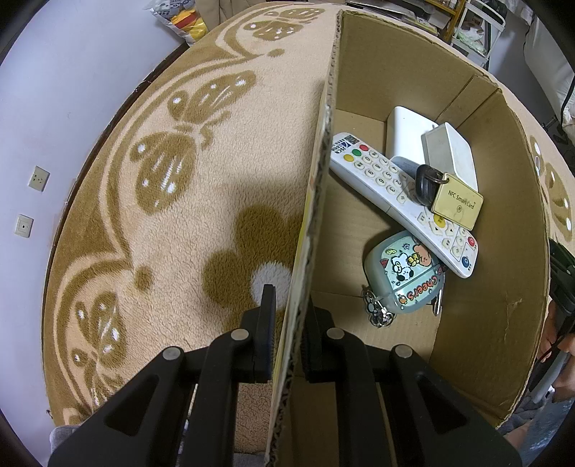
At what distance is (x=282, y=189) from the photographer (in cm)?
17.5

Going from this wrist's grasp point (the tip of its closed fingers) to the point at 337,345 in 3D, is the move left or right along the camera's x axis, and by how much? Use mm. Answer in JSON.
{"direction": "right", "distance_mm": 19}

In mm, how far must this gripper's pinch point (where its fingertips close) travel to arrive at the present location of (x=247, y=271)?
44

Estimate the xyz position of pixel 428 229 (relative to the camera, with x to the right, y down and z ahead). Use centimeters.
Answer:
(9.3, -0.3, 12.3)

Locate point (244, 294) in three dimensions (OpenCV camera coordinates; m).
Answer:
(-0.030, 0.044, 0.159)

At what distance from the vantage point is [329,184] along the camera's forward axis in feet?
0.549

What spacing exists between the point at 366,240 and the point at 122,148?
0.948 ft

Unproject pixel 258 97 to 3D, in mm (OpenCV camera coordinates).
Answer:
(-28, -143, 199)

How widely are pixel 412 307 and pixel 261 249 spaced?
4.58 inches

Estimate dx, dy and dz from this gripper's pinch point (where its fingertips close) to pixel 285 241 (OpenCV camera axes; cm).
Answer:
(0.1, -3.0, 3.6)

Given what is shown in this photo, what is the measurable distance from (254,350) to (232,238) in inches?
4.33

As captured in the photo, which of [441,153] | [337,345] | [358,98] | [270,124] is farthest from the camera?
[270,124]

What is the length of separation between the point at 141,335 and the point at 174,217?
114mm

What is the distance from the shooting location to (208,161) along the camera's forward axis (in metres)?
0.188

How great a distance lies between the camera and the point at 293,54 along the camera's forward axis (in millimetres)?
210

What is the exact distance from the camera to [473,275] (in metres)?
0.122

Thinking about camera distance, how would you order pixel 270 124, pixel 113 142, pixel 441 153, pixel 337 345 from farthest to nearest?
pixel 113 142 → pixel 270 124 → pixel 441 153 → pixel 337 345

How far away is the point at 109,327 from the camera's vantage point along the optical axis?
160 millimetres

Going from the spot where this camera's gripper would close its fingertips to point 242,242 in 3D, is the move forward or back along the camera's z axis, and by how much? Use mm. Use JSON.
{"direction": "forward", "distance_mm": 38}

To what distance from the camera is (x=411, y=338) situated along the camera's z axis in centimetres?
14.6

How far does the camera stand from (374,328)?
0.148 m

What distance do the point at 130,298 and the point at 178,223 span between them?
0.086 metres

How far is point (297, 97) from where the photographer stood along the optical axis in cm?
19.4

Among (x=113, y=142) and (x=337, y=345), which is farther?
(x=113, y=142)

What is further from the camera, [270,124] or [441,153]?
[270,124]

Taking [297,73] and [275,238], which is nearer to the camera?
[275,238]

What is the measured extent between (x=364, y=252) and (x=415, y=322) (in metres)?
0.076
